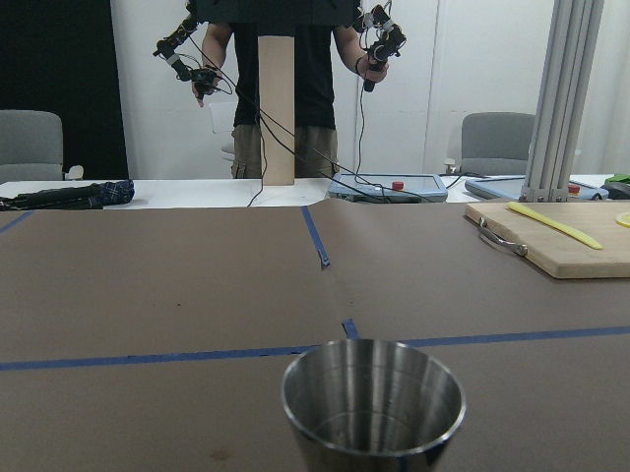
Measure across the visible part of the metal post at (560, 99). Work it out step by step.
Actual size: about 7.1 cm
Opposite edges: (539, 96), (584, 104)
Apparent size = sqrt((584 - 539)^2 + (104 - 96)^2) = 46 px
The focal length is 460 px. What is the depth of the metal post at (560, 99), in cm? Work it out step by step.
Distance from the camera = focal length * actual size / apparent size = 460 * 7.1 / 46 = 71.0 cm
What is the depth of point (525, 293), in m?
0.442
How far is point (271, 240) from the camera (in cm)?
57.5
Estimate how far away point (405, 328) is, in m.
0.376
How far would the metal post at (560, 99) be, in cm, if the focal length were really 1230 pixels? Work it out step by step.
Distance from the camera = focal length * actual size / apparent size = 1230 * 7.1 / 46 = 189.8 cm
